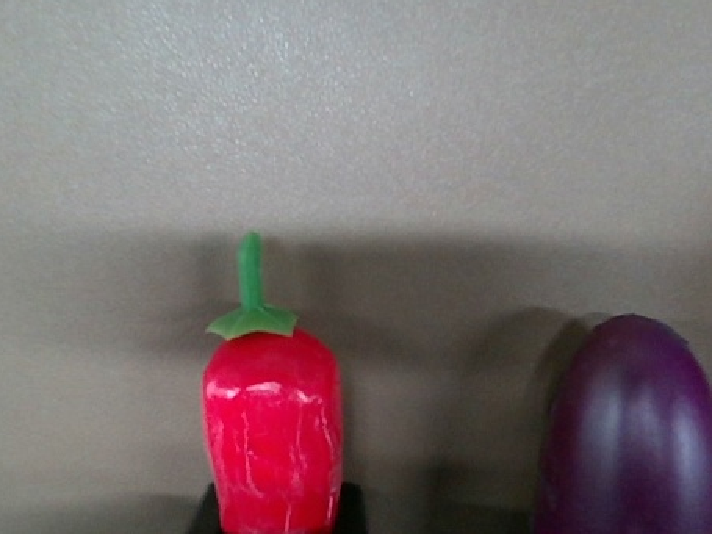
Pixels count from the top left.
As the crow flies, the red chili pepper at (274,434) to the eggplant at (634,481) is 7 centimeters.
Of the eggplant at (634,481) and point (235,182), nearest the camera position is the eggplant at (634,481).
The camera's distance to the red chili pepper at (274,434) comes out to 12 centimeters.
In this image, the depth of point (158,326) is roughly 14 centimeters.
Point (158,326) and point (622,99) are 12 centimeters apart.
